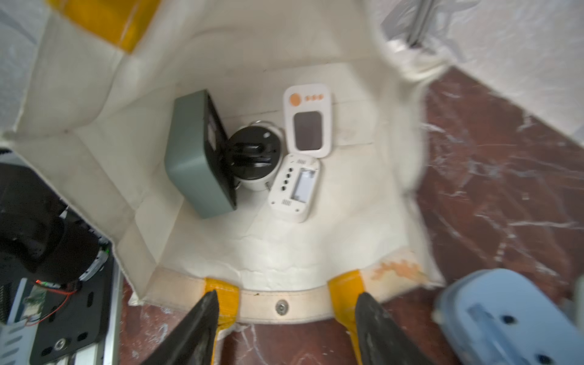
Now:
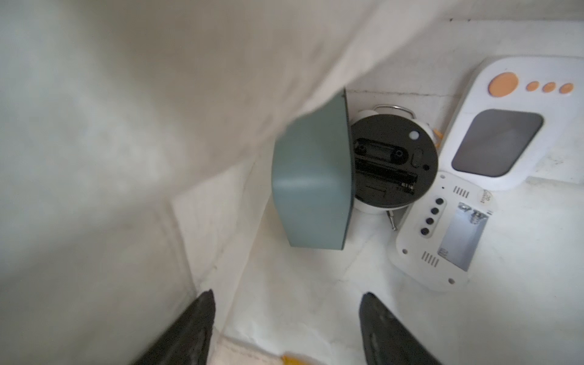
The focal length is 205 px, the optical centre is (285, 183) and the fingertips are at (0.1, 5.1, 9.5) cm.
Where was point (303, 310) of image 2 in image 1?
[217, 254]
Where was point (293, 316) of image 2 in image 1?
[210, 257]
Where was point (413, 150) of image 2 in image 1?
[266, 143]
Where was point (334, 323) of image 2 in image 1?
[241, 260]
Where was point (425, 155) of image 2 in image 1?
[273, 144]
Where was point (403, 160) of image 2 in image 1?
[262, 150]
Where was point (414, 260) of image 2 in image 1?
[278, 206]
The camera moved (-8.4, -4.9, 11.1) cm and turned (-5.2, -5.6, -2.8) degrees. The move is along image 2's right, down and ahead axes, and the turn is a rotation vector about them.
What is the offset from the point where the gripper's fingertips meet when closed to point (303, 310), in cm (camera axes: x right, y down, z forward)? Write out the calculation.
Same point in image 1: (217, 254)
Lens distortion: small
Corrected for the turn = (217, 254) rotated by (5.2, 5.6, 2.8) degrees = (237, 229)
Parallax in y = 229 - 310 = -81 px
Pixels from centre = 229 - 183 = 46 px
Depth = (focal length * move down - pixels from centre * move ahead) / parallax = (205 * (-4.9) - 46 * 11.1) / (-81) = (-1004.5 - 510.6) / (-81) = -1515.1 / (-81) = 18.7 cm
Right of the camera ~ 1.6 cm
Down from the camera ~ 10.8 cm
Offset = (right, down, depth) - fingertips = (1.6, 10.8, 18.7) - (0.1, 5.1, 9.5) = (1.5, 5.7, 9.2) cm
Between the fingers? no
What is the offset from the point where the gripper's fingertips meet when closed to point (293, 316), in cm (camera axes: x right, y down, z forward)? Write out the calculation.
Same point in image 1: (210, 257)
Lens distortion: small
Corrected for the turn = (210, 257) rotated by (5.2, 5.6, 2.8) degrees = (231, 232)
Parallax in y = 232 - 316 = -84 px
Pixels from centre = 232 - 183 = 49 px
Depth = (focal length * move down - pixels from centre * move ahead) / parallax = (205 * (-4.9) - 49 * 11.1) / (-84) = (-1004.5 - 543.9) / (-84) = -1548.4 / (-84) = 18.4 cm
Right of the camera ~ 0.7 cm
Down from the camera ~ 11.2 cm
Offset = (right, down, depth) - fingertips = (0.7, 11.2, 18.4) - (0.1, 5.1, 9.5) = (0.6, 6.1, 8.9) cm
Between the fingers? no
